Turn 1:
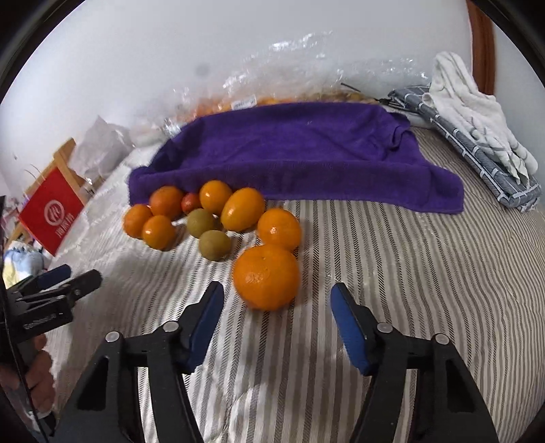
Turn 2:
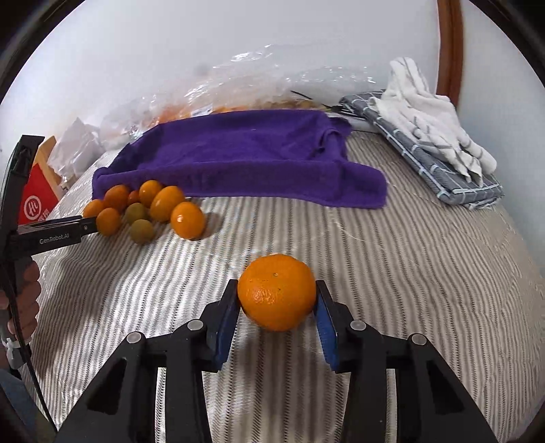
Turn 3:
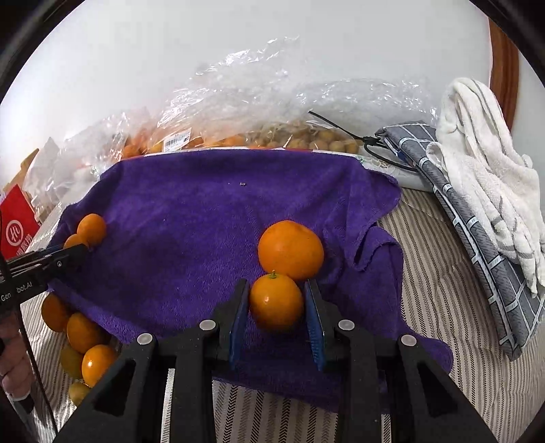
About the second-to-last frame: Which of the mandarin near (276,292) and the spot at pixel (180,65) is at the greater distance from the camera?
spot at pixel (180,65)
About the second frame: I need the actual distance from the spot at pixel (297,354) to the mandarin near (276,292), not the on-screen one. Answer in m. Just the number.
0.048
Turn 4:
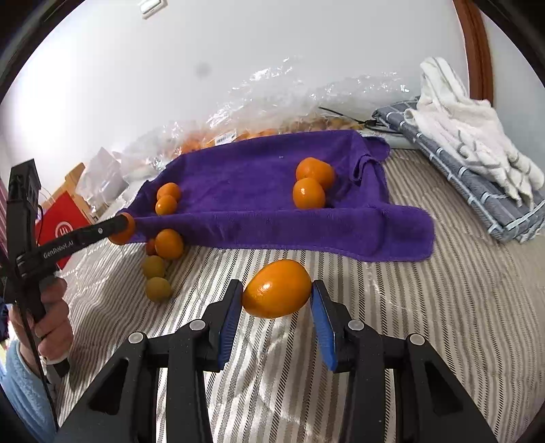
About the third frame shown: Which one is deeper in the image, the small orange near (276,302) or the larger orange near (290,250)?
larger orange
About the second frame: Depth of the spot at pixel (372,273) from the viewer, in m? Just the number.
0.147
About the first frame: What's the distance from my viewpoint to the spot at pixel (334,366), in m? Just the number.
0.101
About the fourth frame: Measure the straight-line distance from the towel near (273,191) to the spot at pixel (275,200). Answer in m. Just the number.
0.022
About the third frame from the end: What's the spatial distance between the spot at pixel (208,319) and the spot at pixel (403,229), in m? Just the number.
0.180
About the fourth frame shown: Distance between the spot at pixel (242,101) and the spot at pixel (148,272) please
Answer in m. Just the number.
0.397
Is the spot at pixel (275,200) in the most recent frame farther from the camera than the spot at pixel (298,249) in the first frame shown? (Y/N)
Y
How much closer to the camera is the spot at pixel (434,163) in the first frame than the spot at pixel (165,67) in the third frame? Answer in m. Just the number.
0.056
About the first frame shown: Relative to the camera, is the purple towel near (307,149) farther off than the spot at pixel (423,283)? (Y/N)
Y
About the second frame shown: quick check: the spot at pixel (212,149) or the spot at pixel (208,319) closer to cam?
spot at pixel (208,319)
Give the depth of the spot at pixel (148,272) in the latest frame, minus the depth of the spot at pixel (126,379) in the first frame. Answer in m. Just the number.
0.138
